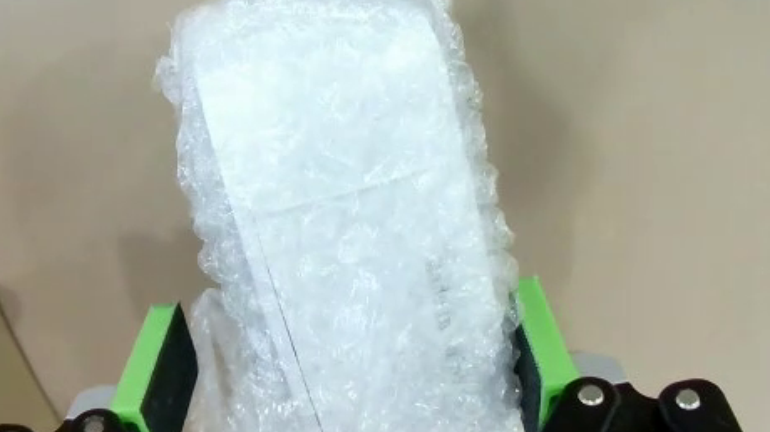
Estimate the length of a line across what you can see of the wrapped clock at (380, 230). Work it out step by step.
True size ≈ 6.1 cm
Edge pixels: (203, 244), (504, 221)
Apparent size = √((504 − 203)² + (244 − 221)²) = 302 px
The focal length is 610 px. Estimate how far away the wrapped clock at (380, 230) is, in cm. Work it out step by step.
Depth = focal length × true size ÷ apparent size = 610 × 6.1 ÷ 302 = 12.3 cm
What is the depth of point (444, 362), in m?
0.116
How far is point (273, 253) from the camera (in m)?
0.113
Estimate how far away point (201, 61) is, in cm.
11.2
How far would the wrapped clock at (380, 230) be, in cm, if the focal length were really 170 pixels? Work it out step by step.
Depth = focal length × true size ÷ apparent size = 170 × 6.1 ÷ 302 = 3.4 cm
